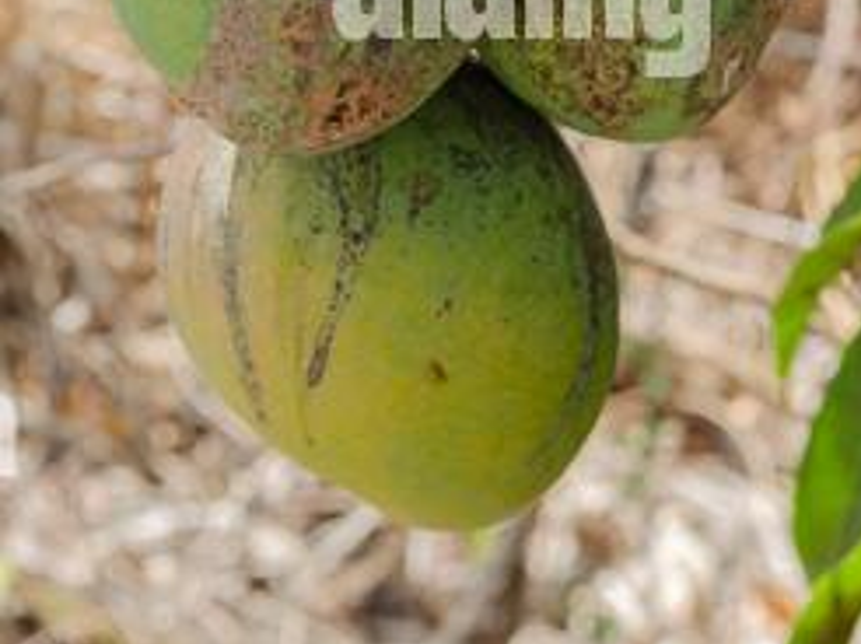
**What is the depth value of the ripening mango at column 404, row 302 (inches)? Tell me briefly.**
Around 33.0 in.

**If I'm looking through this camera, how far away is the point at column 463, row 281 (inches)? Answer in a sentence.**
I'd say 33.1 in.

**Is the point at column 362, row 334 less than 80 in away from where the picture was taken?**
Yes

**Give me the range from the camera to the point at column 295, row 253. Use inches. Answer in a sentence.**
I'd estimate 33.0 in.

